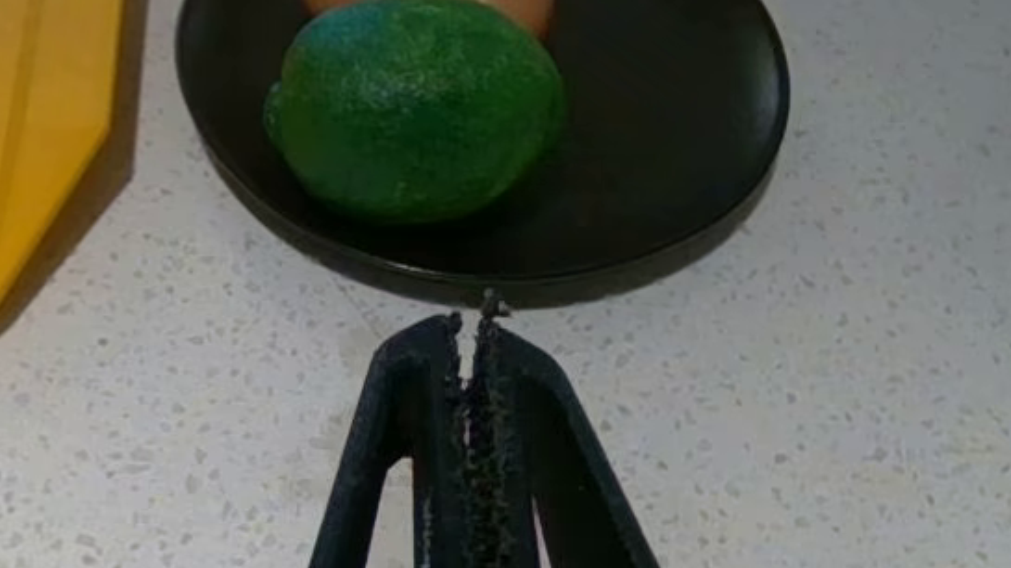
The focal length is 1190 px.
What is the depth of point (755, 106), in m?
0.385
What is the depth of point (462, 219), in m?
0.365
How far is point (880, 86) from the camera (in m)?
0.420
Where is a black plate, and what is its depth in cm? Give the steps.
Position in the image: (666, 51)
Edges: (179, 75), (787, 75)
Size in the image = 787 - 179 = 608 px
Real size: about 19.9 cm
Distance = focal length * real size / size in the image = 1190 * 19.9 / 608 = 38.9 cm
